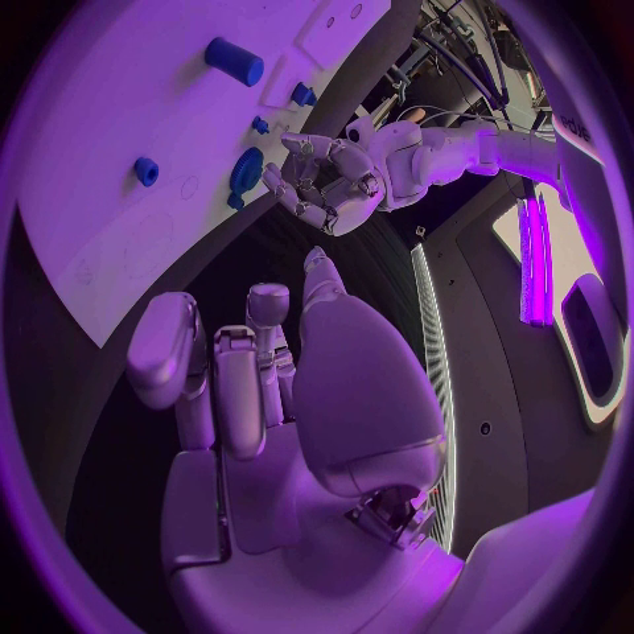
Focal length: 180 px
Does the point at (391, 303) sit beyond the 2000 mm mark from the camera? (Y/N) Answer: N.
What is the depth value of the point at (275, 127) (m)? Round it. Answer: Estimated at 0.20 m.
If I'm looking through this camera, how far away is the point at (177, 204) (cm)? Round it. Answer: Somewhere near 14 cm.
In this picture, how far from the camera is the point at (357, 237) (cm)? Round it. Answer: Somewhere near 149 cm.
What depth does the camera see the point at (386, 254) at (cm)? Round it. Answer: Looks like 190 cm.
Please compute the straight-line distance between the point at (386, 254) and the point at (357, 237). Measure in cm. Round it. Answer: approx 61 cm
